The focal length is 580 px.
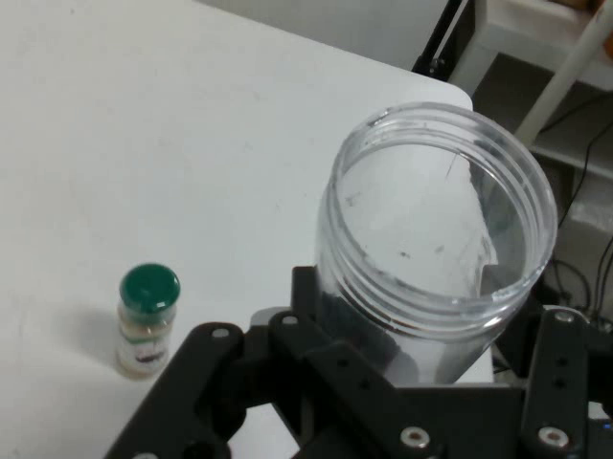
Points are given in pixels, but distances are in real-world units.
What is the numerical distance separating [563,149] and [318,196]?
87.1 cm

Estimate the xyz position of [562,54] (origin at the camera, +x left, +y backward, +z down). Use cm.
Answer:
(-47.5, -108.9, -32.6)

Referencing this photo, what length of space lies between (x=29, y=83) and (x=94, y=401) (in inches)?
13.48

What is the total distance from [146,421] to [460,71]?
1161mm

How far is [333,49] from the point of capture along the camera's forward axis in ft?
2.484

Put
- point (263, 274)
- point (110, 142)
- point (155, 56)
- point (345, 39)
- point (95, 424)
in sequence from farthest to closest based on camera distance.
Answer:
1. point (345, 39)
2. point (155, 56)
3. point (110, 142)
4. point (263, 274)
5. point (95, 424)

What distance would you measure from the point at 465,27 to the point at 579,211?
571 mm

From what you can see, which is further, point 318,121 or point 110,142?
point 318,121

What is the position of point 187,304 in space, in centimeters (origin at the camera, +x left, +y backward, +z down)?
(10.0, -48.5, 6.4)

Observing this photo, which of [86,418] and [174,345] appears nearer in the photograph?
[86,418]

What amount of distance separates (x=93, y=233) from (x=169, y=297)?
169 mm

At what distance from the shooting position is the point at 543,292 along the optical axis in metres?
1.277

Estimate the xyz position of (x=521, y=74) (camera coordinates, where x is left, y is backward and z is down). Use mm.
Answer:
(-520, -1420, -377)

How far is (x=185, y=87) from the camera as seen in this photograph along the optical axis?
643 mm

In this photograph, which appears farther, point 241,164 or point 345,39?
point 345,39

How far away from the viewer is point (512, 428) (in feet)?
0.347

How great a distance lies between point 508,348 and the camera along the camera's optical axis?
0.164 m

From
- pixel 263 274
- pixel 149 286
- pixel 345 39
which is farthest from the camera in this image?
pixel 345 39

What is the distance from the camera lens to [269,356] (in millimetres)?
140

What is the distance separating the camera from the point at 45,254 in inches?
18.95

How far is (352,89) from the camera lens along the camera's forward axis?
0.714 meters

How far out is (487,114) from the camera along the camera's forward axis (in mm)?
1313

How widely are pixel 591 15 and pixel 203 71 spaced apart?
89.6 cm
